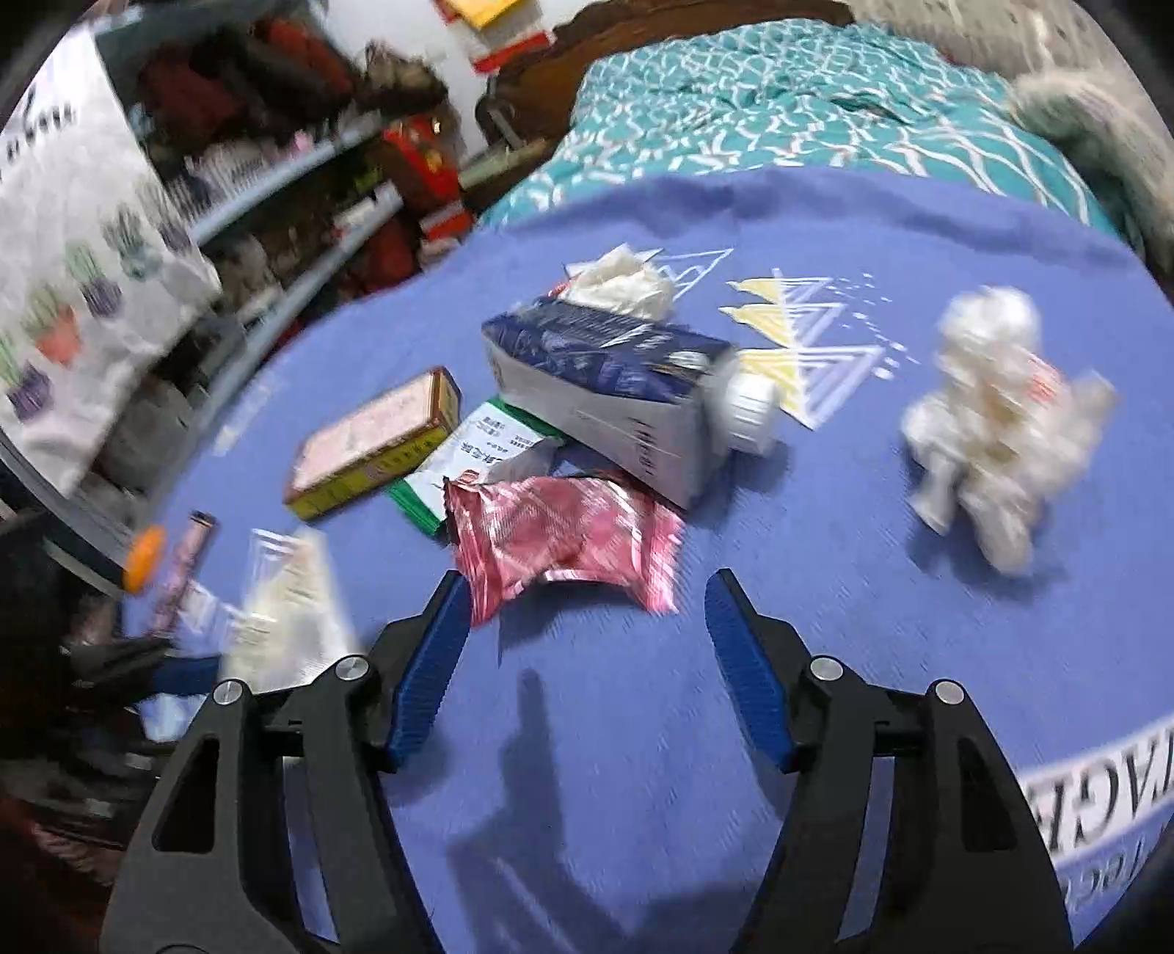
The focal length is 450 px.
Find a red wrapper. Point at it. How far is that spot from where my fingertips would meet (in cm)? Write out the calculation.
Where the fingertips would meet: at (590, 597), depth ≈ 12.9 cm
Red wrapper: at (565, 543), depth ≈ 15.1 cm
Forward = object depth − fingertip depth = 15.1 − 12.9 = 2.2 cm
Right of the fingertips ≈ -0.8 cm
Down from the fingertips ≈ -1.3 cm
Total distance = √(forward² + right² + down²) = √(2.2² + (-0.8)² + (-1.3)²) = 2.7 cm
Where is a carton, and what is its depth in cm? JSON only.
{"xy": [616, 396], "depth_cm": 15.0}
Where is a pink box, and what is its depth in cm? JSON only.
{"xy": [374, 439], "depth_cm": 23.2}
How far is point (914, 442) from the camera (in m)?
0.13
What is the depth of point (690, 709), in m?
0.12
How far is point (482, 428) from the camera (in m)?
0.22
